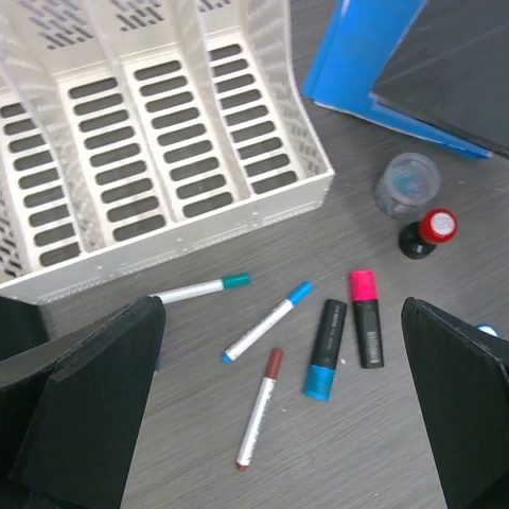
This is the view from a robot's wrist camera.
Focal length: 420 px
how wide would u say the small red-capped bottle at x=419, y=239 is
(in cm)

2.8

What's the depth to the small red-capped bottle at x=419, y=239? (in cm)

45.6

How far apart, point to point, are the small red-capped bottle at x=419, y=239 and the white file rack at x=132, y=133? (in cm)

35.4

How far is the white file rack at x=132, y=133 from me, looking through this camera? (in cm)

49.0

